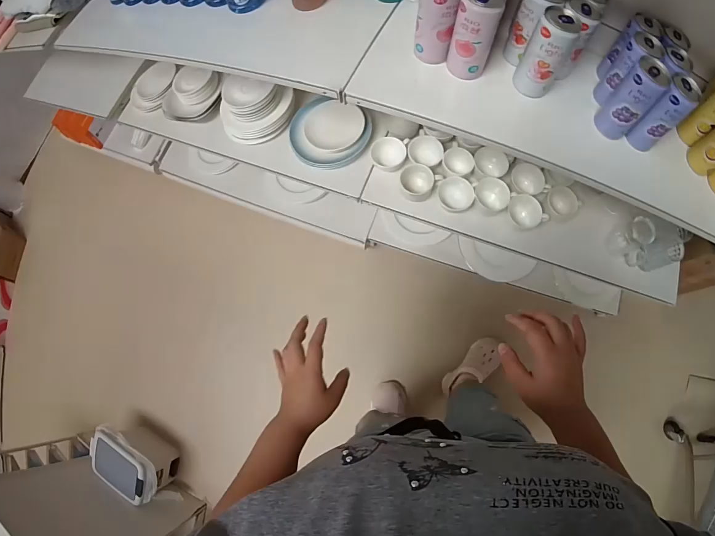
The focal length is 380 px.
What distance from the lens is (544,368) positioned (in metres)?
0.345

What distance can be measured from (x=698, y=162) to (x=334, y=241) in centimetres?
105.0

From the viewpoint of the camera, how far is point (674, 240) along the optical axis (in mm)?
665

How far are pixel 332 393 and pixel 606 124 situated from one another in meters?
0.545

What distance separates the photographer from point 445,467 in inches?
8.77

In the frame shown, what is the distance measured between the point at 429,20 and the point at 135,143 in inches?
55.10

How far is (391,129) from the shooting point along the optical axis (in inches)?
34.37

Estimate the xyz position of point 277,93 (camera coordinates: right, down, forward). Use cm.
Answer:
(-21.6, -42.0, 85.8)

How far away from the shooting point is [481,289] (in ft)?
3.952

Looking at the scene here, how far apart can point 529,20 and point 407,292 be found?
0.960 metres

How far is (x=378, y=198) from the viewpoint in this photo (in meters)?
0.883

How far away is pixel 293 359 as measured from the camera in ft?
1.591

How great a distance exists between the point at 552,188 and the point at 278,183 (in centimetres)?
80.1

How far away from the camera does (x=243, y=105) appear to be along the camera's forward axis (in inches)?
32.25

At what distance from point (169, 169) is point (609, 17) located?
1440 mm

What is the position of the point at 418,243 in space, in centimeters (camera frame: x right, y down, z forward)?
(19.3, -7.8, 118.6)

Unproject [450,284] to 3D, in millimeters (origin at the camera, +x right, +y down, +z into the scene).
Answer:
(307, 55, 1228)

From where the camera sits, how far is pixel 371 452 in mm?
242
